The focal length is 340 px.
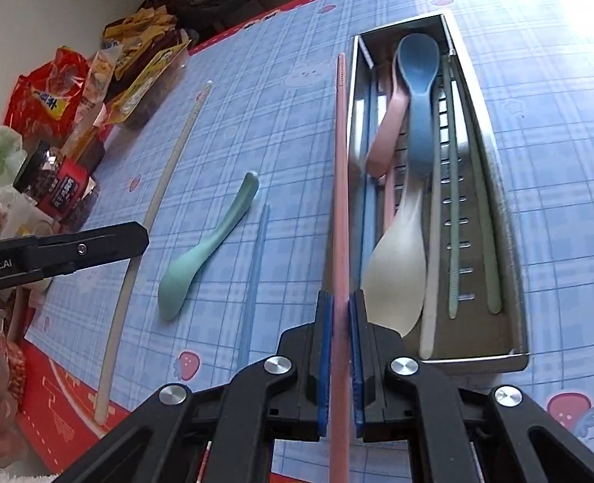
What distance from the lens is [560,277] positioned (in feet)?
0.469

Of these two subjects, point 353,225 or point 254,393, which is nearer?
point 254,393

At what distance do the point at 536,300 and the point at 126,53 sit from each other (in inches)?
44.50

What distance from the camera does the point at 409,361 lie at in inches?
3.17

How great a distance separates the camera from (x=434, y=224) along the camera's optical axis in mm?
191

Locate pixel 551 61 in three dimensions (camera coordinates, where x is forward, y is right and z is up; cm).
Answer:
(19.6, 21.1, 15.0)

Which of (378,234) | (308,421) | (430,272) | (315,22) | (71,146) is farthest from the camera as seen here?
(71,146)

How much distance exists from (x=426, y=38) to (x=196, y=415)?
0.306 meters

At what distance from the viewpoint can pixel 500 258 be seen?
0.157 metres

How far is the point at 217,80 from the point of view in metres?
0.455

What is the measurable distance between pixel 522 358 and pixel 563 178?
12.8 cm

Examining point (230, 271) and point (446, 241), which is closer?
point (446, 241)

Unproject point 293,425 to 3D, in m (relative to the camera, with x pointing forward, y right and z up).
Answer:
(0.071, -0.002, -0.043)

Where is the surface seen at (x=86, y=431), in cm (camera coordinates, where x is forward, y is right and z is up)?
(27.7, -23.7, -21.1)

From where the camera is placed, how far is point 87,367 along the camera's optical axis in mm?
317

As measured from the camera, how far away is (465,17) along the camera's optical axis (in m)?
0.269

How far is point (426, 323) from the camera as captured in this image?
0.553 feet

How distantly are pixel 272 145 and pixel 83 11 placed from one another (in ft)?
3.635

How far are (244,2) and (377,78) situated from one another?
3.083 feet

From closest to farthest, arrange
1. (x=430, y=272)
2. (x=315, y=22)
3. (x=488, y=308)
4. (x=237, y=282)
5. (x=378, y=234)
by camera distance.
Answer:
(x=488, y=308) < (x=430, y=272) < (x=378, y=234) < (x=237, y=282) < (x=315, y=22)

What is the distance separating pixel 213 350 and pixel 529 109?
0.294 metres

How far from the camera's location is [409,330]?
0.175m
